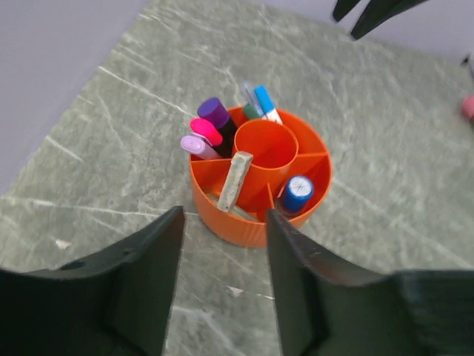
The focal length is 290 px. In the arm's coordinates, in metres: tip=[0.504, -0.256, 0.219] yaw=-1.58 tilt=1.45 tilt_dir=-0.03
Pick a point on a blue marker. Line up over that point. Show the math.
Blue marker: pixel (269, 109)
Going straight down, the gripper lands at: (207, 292)
Gap right in the image ≈ 0.053 m
Gap up in the image ≈ 0.173 m
Image right, in the arm's axes = (cos(yaw), sin(yaw)) = (cos(-1.58), sin(-1.58)) = (-0.009, -1.000)
Image up, in the arm's axes = (-sin(yaw), cos(yaw)) = (1.000, -0.009)
Move = gap right · image right + gap up · image up = 0.053 · (-0.009, -1.000) + 0.173 · (1.000, -0.009) = (0.173, -0.055) m
Goal = tip + move = (0.504, -0.256) + (0.173, -0.055) = (0.677, -0.311) m
Length of the move = √(0.173² + (-0.055)²) = 0.182 m
Already lined up (within 0.02 m)? 0.182 ≥ 0.02, so no
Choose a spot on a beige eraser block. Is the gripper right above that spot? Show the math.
Beige eraser block: pixel (241, 161)
Going straight down, the gripper lands at: (207, 292)
Gap right in the image ≈ 0.018 m
Gap up in the image ≈ 0.081 m
Image right, in the arm's axes = (cos(yaw), sin(yaw)) = (cos(-1.58), sin(-1.58)) = (-0.009, -1.000)
Image up, in the arm's axes = (-sin(yaw), cos(yaw)) = (1.000, -0.009)
Move = gap right · image right + gap up · image up = 0.018 · (-0.009, -1.000) + 0.081 · (1.000, -0.009) = (0.081, -0.019) m
Goal = tip + move = (0.504, -0.256) + (0.081, -0.019) = (0.585, -0.275) m
Length of the move = √(0.081² + (-0.019)²) = 0.083 m
Lined up (within 0.02 m)? 0.083 ≥ 0.02, so no
